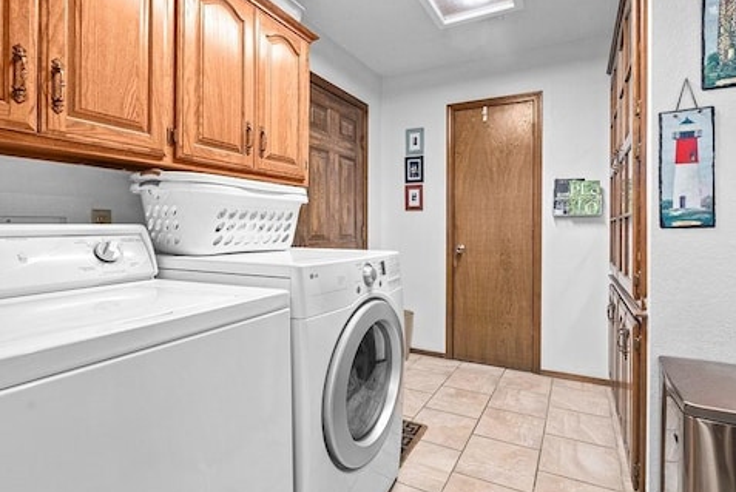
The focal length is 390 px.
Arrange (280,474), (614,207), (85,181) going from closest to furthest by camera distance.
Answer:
(280,474), (85,181), (614,207)

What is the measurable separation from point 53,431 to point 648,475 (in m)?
1.75

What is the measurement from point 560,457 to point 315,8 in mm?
2886

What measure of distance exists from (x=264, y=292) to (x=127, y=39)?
0.96 meters

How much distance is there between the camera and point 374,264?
1483mm

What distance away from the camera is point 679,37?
1.23m

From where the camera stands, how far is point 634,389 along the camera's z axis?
1497 mm

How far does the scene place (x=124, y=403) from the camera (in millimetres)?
720

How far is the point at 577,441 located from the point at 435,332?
1.49m

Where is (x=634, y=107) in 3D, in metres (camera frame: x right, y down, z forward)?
(1.10, -0.57, 1.48)

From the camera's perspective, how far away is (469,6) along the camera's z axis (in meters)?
2.29

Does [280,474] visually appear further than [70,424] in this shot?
Yes

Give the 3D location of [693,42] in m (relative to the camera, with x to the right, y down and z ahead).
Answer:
(1.12, -0.70, 1.21)

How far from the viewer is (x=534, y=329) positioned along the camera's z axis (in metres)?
2.94

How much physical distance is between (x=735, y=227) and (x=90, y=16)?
2160 millimetres

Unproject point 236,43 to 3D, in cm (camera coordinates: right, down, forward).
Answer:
(-56, -88, 166)

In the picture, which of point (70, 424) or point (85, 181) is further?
point (85, 181)

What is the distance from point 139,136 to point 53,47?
31cm

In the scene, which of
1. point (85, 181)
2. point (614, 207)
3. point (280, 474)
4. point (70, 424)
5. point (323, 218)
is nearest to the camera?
point (70, 424)

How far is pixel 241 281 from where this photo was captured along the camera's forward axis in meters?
1.23

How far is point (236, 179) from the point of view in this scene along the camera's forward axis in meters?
1.59

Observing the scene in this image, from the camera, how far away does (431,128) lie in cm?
330

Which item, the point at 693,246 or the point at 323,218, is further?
the point at 323,218
